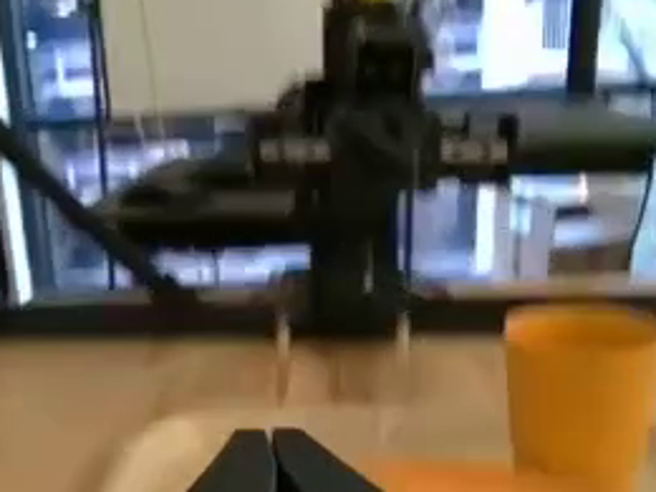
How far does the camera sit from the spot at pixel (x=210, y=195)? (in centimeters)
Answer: 108.4cm
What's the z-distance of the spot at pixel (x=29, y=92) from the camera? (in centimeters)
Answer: 335.3cm
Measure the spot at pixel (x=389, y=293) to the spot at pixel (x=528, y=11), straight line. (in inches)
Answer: 118.8in
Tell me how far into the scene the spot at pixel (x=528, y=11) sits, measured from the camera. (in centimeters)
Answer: 352.1cm
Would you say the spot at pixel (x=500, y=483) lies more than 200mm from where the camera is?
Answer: yep
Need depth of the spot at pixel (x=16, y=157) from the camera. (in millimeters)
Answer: 724mm
